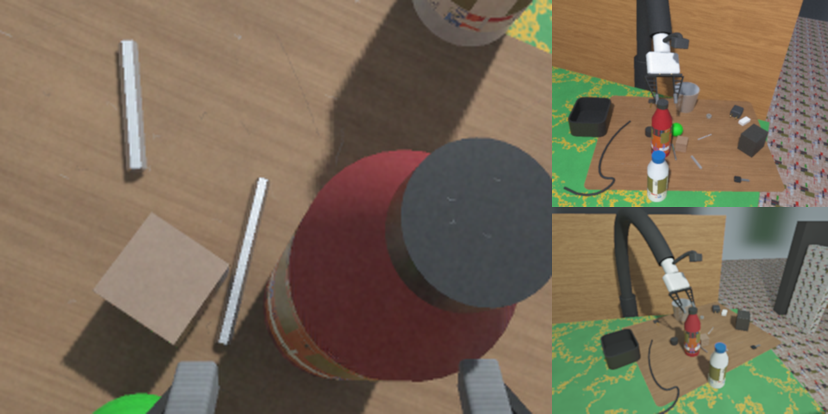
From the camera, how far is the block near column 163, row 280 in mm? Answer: ~272 mm
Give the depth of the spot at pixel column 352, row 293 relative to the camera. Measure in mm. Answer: ~166 mm
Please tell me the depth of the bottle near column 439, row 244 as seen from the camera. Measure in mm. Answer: ~134 mm
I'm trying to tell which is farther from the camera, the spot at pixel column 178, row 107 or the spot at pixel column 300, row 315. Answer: the spot at pixel column 178, row 107
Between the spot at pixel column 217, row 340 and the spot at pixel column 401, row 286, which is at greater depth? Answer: the spot at pixel column 217, row 340
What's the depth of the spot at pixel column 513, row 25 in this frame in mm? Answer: ~337 mm
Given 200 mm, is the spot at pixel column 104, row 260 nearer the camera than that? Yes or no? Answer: no
